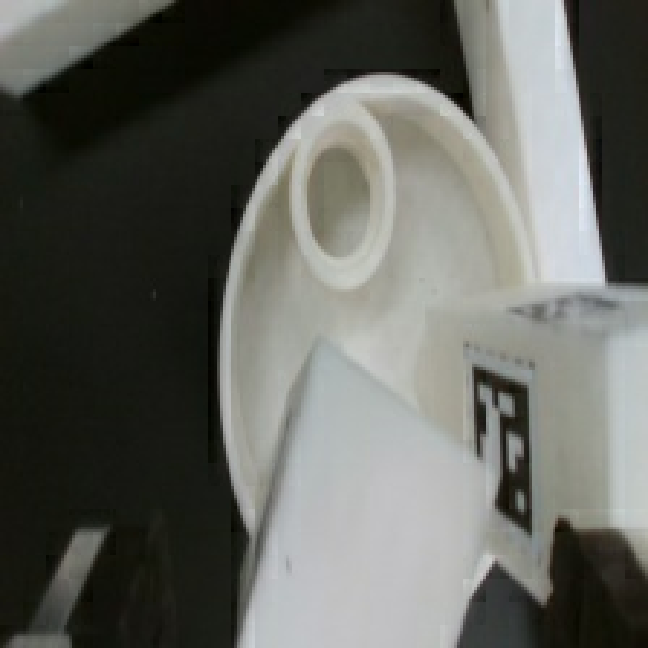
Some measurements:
What's the z-distance of point (x=342, y=545) from the camera?
1: 27 cm
2: 8 cm
3: 15 cm
4: 48 cm
2
Taking depth into account, what's the distance between point (x=475, y=293) and point (x=33, y=582)?
1: 17 cm
2: 44 cm
3: 27 cm
4: 72 cm
1
Say the depth of point (x=229, y=160).
1: 16 cm
2: 34 cm
1
Compute the depth of point (x=351, y=117) in camera coordinates.
1: 14 cm
2: 26 cm
1
